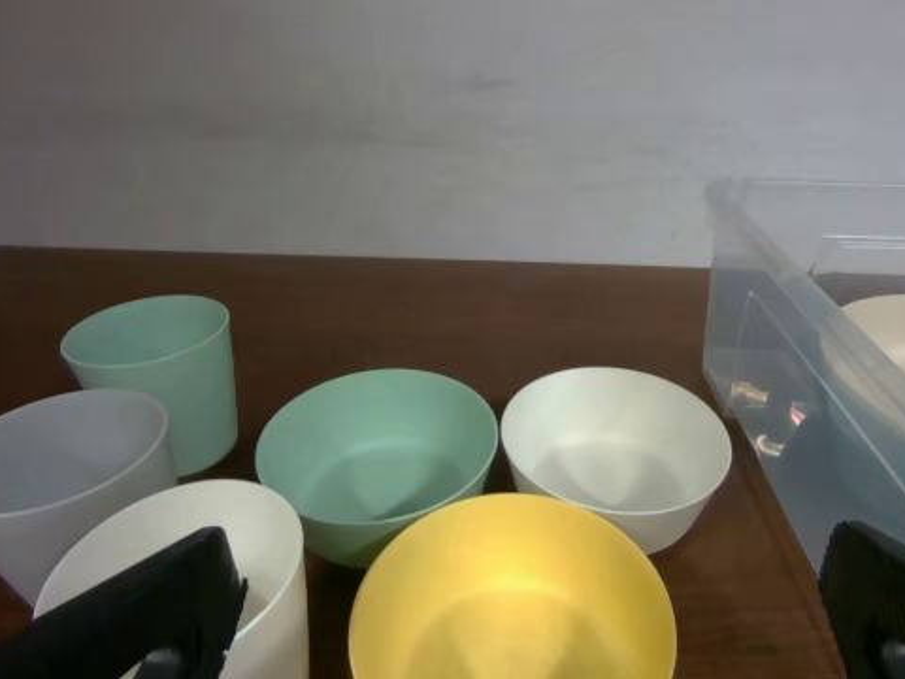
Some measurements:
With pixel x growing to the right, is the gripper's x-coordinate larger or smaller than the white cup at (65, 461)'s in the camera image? Larger.
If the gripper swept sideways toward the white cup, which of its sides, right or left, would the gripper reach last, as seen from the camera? Left.
